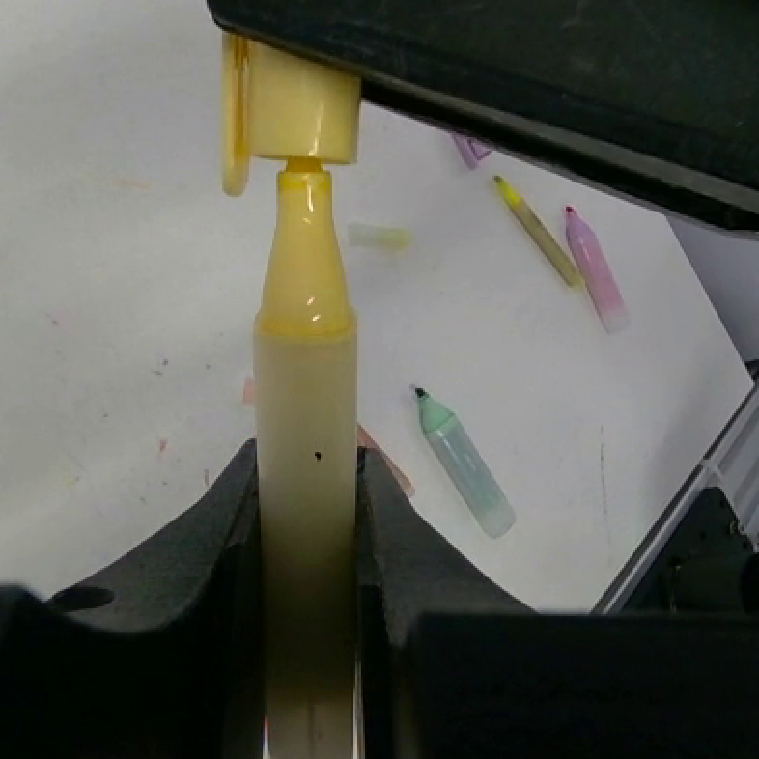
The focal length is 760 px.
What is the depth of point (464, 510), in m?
0.462
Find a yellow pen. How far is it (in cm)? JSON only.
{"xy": [528, 217], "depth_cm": 55.1}
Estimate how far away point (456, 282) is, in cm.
50.3
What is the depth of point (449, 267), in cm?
50.2
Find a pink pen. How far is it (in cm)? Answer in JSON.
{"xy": [582, 242], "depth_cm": 57.9}
